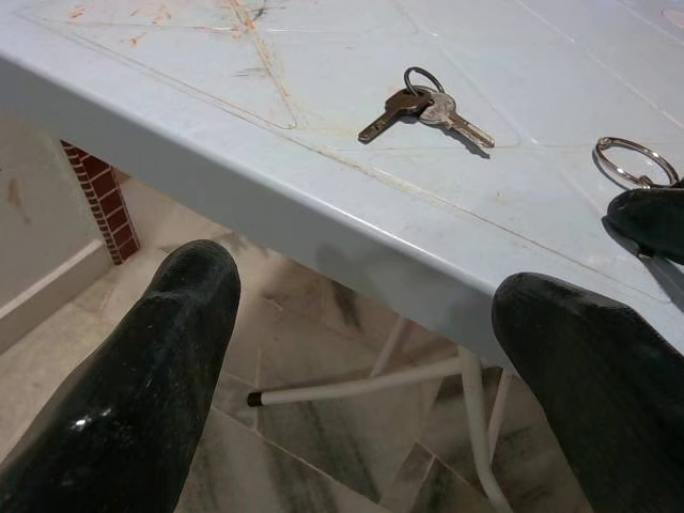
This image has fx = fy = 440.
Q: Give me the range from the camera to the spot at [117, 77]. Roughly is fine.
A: 20 cm
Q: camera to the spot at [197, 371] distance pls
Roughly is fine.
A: 7 cm
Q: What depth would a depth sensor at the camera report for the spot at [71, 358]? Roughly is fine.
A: 83 cm
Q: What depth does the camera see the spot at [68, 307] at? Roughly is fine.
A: 88 cm
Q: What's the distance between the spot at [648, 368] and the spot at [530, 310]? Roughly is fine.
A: 3 cm
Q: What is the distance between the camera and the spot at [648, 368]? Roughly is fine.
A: 6 cm
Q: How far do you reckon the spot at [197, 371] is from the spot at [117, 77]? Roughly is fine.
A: 18 cm
